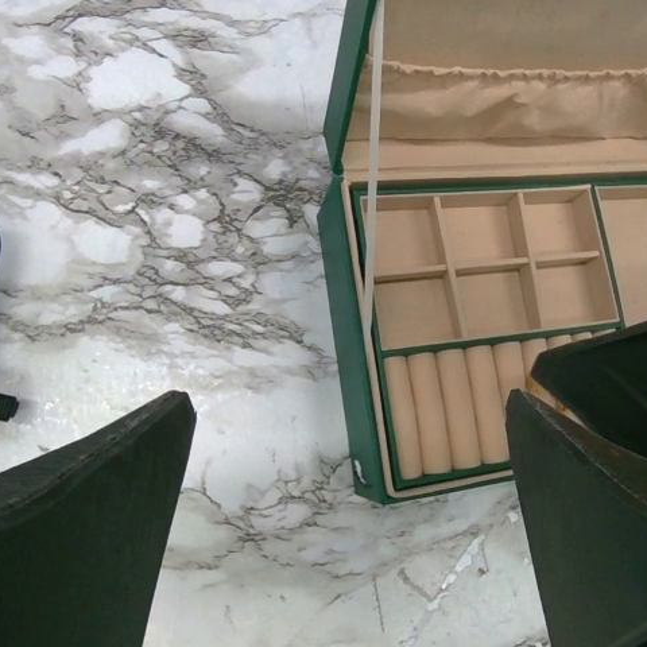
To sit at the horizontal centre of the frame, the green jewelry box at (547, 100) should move left.
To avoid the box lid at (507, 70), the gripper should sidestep left.
